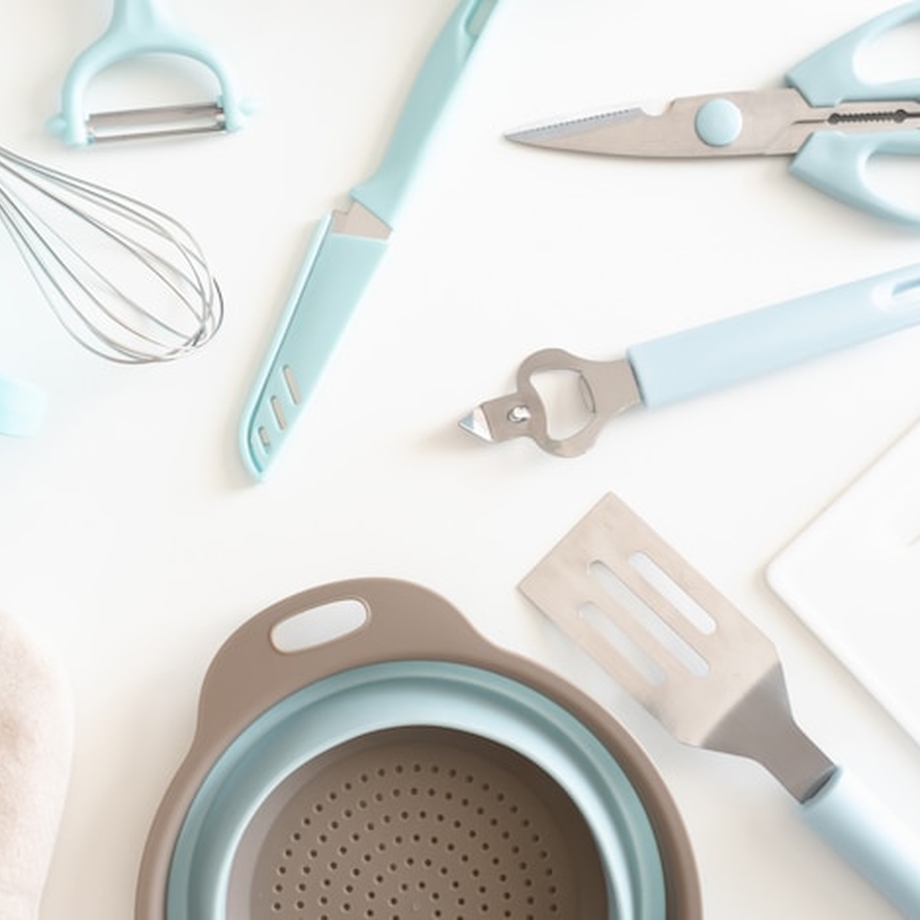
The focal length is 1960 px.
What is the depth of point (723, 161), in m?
0.670
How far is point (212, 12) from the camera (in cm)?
66.7
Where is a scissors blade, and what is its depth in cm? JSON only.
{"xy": [682, 128], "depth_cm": 66.5}
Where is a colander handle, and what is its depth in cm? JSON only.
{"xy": [359, 644], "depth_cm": 63.1}
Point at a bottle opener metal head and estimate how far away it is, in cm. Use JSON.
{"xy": [558, 419], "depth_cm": 66.9}
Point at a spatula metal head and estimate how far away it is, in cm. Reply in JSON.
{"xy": [676, 643], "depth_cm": 66.2}
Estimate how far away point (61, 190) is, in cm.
66.9
